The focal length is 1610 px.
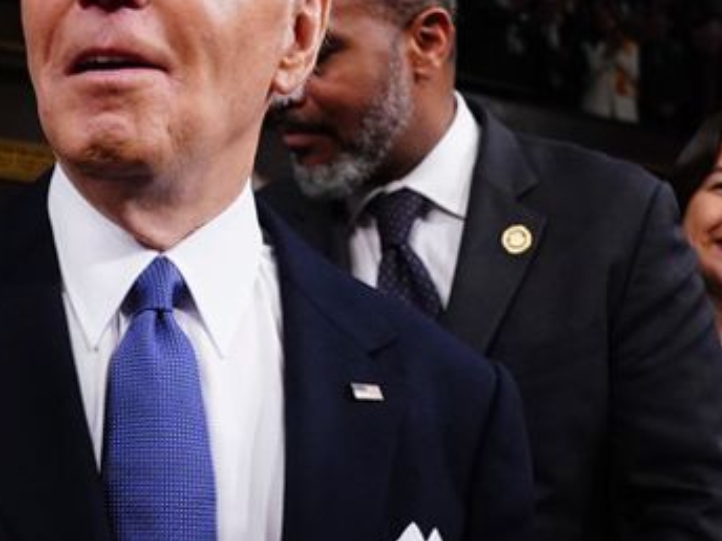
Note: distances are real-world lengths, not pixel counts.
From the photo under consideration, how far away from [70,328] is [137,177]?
14cm

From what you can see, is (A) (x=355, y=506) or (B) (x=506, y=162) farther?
(B) (x=506, y=162)

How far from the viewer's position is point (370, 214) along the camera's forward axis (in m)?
2.12

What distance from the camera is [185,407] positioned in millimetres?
1277

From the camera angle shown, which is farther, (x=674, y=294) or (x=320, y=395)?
(x=674, y=294)

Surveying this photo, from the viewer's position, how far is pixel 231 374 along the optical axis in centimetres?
137

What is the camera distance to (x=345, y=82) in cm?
206

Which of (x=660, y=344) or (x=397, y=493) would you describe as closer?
(x=397, y=493)

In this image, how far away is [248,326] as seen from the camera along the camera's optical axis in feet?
4.63

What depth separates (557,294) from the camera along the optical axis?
1975mm

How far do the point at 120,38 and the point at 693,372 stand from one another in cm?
92

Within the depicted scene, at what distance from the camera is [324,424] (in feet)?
4.37

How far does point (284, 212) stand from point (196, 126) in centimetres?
87

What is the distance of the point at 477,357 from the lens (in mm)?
1505

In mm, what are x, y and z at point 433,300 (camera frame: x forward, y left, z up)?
(2009, -87, -38)

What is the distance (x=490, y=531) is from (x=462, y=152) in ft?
2.59

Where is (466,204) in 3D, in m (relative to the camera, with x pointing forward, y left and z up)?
(2.07, -0.13, 0.08)

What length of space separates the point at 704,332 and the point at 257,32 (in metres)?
0.82

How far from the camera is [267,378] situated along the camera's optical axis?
4.56 ft

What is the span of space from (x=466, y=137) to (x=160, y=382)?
0.94 metres

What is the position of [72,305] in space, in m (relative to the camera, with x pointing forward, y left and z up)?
(1.34, 0.24, -0.03)
